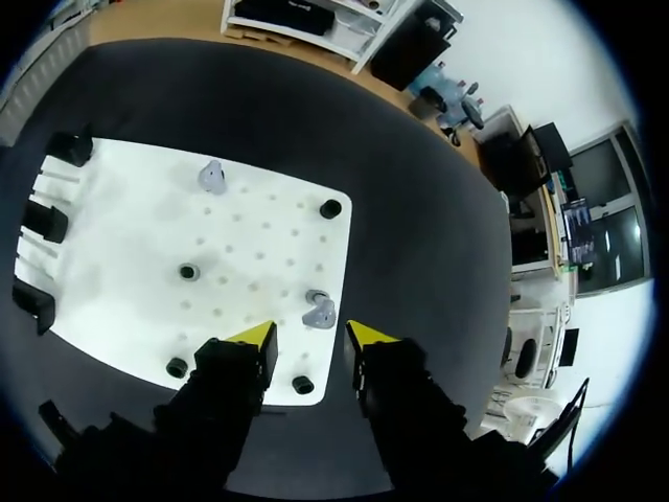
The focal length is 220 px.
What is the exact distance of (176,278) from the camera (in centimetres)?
11.2

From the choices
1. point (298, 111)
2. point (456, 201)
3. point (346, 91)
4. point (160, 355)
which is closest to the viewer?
point (160, 355)

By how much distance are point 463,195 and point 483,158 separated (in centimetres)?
265.3

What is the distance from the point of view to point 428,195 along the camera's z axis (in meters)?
0.218

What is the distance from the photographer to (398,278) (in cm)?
18.1

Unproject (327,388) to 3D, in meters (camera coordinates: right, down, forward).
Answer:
(0.006, 0.108, 0.140)

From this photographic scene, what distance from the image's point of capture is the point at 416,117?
59.30 inches

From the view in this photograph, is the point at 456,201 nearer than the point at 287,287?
No

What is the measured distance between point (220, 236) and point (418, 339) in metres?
0.188

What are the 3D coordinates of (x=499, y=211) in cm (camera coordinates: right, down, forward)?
(33.7, -6.0, 31.1)

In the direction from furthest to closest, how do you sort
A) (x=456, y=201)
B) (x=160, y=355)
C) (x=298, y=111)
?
(x=456, y=201) → (x=298, y=111) → (x=160, y=355)

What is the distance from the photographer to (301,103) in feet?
0.586

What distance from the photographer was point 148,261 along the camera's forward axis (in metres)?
0.106

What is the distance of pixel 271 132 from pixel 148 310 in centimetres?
15.8

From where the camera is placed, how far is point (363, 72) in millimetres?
1416

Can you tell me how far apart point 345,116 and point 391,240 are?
130 millimetres

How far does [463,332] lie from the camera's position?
210 millimetres

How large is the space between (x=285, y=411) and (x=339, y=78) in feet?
1.085

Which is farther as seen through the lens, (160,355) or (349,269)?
(349,269)

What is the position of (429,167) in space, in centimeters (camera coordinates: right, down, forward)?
(13.1, -9.1, 23.1)

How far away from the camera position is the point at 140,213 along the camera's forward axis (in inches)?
4.25

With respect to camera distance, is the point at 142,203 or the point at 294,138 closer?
the point at 142,203

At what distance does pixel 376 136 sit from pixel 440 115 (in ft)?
6.921
